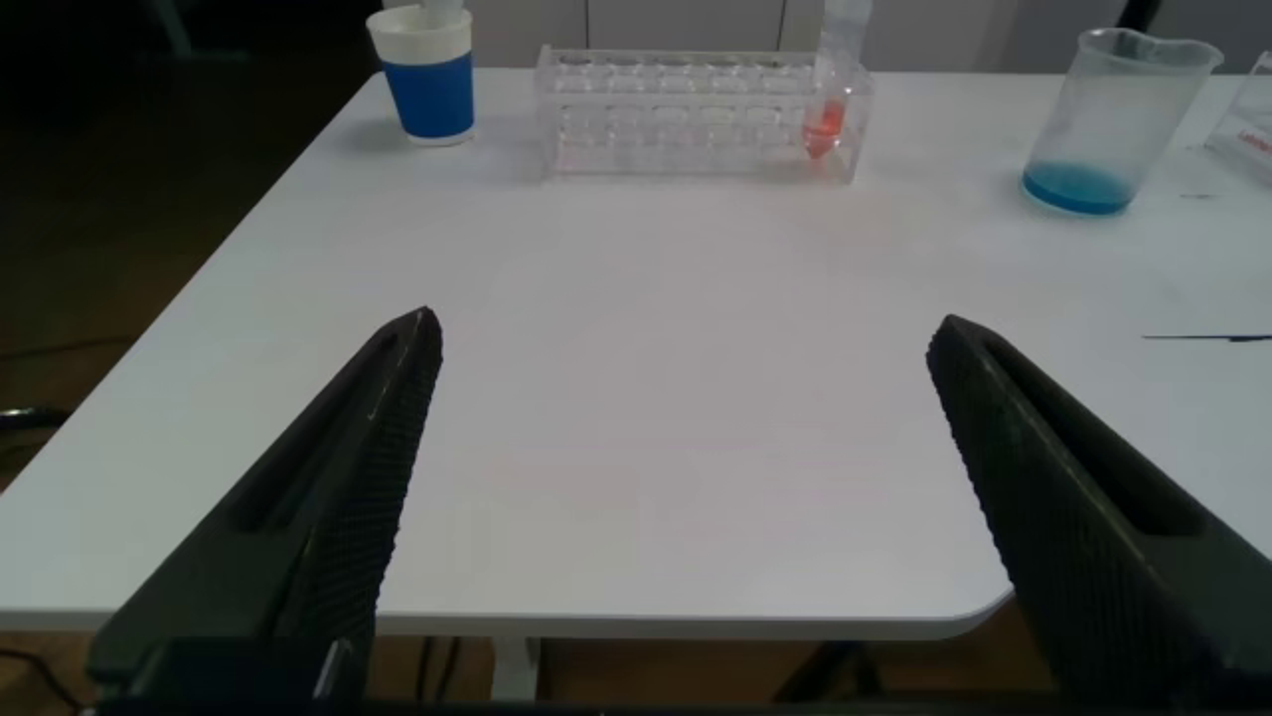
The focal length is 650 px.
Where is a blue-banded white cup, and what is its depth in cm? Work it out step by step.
Location: (426, 52)
Endpoints: (386, 76), (472, 72)
Size in pixels = sqrt((472 - 386)**2 + (76 - 72)**2) = 86 px
True size ~ 6.4 cm
Depth = focal length * true size / size in pixels = 650 * 6.4 / 86 = 48.4 cm
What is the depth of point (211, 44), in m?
3.027
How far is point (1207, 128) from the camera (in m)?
0.562
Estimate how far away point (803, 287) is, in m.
0.388
